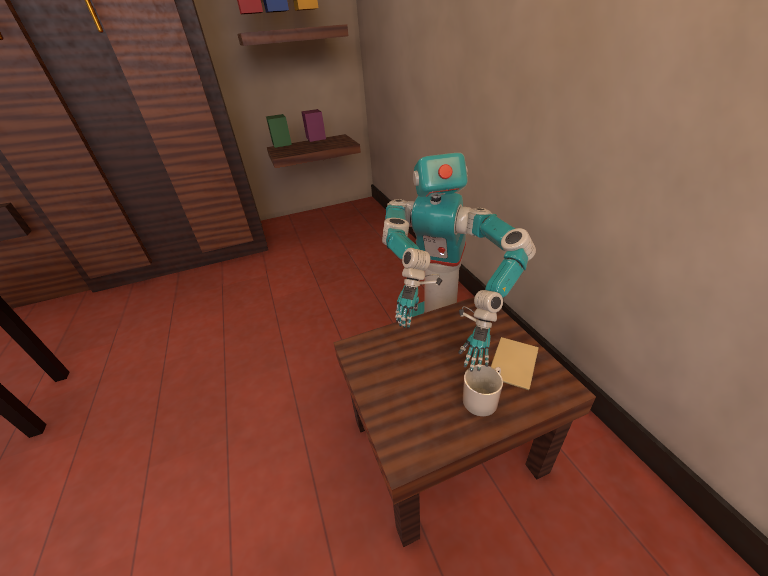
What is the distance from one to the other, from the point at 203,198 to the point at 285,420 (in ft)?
5.160

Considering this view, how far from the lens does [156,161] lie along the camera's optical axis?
7.051ft

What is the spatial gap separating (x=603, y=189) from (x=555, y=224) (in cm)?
24.7

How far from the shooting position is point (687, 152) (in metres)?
0.900

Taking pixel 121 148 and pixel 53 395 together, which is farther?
pixel 121 148

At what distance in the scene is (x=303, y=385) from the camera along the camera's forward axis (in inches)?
65.17

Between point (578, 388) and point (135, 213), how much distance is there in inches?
102.85

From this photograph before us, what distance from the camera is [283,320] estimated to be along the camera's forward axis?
2.044 metres

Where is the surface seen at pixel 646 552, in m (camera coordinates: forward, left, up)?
(1.061, -0.795, -0.801)

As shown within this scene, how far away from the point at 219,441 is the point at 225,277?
1305 mm

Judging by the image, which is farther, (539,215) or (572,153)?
(539,215)

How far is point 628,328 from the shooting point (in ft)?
3.942

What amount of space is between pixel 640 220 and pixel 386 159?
7.049 ft

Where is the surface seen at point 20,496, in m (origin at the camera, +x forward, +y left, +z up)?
(1.328, 1.378, -0.791)

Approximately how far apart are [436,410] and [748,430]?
2.747ft

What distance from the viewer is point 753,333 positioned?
874mm

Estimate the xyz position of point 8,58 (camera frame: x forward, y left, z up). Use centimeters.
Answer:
(164.3, 176.2, 107.7)

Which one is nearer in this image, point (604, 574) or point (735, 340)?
point (735, 340)

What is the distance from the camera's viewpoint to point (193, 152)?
83.40 inches

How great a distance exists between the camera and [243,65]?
8.318ft

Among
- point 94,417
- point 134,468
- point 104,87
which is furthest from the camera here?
point 104,87

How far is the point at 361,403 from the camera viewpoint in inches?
39.97

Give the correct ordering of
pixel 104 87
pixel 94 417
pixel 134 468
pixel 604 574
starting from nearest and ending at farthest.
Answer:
pixel 604 574
pixel 134 468
pixel 94 417
pixel 104 87
